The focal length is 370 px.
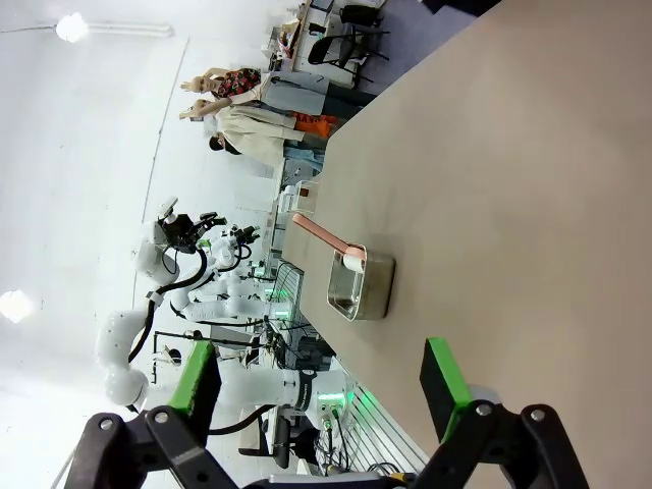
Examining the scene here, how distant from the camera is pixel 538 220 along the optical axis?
12.11 inches

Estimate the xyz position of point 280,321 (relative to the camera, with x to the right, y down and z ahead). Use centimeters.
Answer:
(-27.9, 41.7, 218.6)

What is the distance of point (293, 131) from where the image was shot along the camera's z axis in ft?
9.76

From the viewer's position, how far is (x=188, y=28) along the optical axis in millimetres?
4005

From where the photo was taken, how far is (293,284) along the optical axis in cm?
242.1

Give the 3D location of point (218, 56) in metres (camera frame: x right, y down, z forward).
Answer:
(-1.414, -2.549, 4.218)

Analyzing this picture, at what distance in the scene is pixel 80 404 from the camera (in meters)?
3.41

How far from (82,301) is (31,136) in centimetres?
226.4

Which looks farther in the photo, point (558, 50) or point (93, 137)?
point (93, 137)

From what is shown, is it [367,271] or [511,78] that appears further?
[367,271]

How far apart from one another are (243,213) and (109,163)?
5.977 feet

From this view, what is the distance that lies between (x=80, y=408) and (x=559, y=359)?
15.366ft

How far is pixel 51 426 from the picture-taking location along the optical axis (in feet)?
9.34

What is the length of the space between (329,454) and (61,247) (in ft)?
14.04

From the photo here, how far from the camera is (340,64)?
10.403 ft

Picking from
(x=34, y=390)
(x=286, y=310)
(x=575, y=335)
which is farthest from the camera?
(x=34, y=390)

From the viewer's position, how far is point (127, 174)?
395.2cm

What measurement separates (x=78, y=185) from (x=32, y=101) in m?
1.48

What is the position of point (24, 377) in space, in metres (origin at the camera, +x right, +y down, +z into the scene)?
(-3.924, 1.629, 3.440)

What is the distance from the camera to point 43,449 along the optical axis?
2.46 meters

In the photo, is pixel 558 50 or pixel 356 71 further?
pixel 356 71

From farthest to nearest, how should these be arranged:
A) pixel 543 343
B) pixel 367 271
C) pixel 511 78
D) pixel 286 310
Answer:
pixel 286 310, pixel 367 271, pixel 511 78, pixel 543 343

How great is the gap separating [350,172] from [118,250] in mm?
3975
